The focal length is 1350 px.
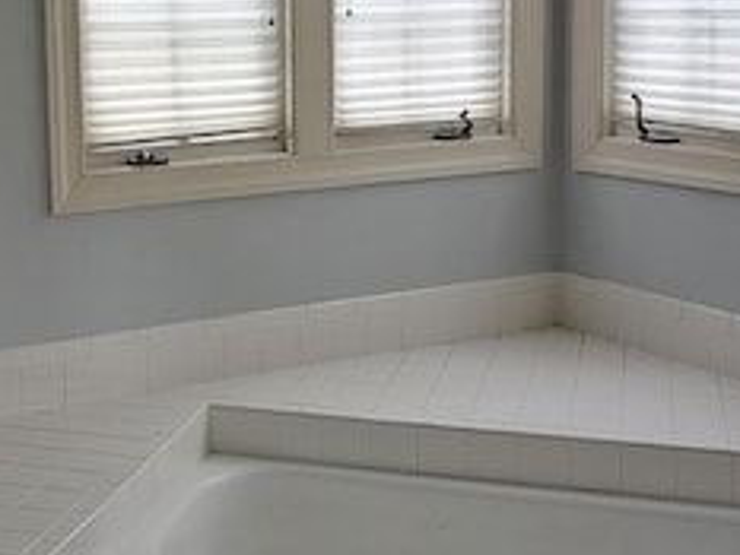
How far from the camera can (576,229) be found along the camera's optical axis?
13.4ft

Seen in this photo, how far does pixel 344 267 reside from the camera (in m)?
3.78

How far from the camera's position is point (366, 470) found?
3325 millimetres

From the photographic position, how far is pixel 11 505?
2.73 meters

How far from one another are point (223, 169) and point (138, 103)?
0.96ft

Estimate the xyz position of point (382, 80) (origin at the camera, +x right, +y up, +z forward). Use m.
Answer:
(0.03, 0.55, 3.77)

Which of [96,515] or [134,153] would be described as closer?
[96,515]

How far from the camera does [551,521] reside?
3230mm

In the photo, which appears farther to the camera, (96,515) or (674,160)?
(674,160)

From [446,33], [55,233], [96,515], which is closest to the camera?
[96,515]

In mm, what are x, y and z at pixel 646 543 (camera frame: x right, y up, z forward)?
(598, -583, 3173)

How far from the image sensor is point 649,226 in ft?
12.7

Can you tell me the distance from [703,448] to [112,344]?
4.63 feet

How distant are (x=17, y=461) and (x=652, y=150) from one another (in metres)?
1.91

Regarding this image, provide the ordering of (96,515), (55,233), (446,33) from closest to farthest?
(96,515)
(55,233)
(446,33)

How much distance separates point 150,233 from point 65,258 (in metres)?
0.24

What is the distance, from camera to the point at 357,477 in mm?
3299

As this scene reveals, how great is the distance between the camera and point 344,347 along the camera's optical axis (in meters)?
3.81

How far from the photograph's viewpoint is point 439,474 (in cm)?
331

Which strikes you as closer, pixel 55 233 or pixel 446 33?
pixel 55 233

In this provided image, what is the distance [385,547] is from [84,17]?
57.6 inches

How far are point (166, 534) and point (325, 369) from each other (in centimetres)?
84

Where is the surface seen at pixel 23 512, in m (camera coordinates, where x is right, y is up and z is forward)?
(-0.70, -0.47, 2.70)
